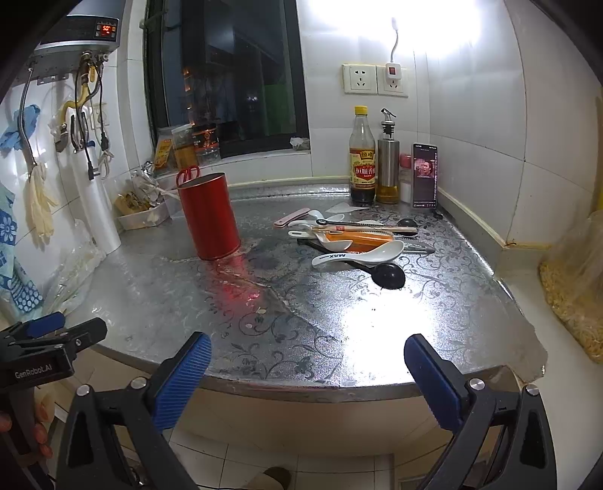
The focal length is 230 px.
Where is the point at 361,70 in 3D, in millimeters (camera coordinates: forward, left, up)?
(420, -144, 493)

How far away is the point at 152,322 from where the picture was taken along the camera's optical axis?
274 millimetres

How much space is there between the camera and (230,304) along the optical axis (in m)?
0.300

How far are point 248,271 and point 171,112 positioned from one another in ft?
2.424

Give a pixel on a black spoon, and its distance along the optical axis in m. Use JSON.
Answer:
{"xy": [388, 274], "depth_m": 0.308}

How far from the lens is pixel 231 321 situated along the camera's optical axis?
27.4cm

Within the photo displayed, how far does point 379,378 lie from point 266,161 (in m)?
0.597

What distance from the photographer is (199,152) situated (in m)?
0.595

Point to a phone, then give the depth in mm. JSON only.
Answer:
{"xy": [425, 175], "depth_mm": 476}

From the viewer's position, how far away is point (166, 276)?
366 millimetres

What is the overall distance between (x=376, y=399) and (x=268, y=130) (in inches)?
29.23

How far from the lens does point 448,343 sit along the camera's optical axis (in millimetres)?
213

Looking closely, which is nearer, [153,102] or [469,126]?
[469,126]

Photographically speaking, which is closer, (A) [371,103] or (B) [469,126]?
(B) [469,126]

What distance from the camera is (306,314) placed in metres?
0.277

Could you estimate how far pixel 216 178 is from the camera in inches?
13.39

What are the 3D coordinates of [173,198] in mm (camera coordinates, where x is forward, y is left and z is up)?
(561, 372, 188)

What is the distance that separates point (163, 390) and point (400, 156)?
61.8cm

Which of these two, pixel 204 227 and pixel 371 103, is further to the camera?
pixel 371 103
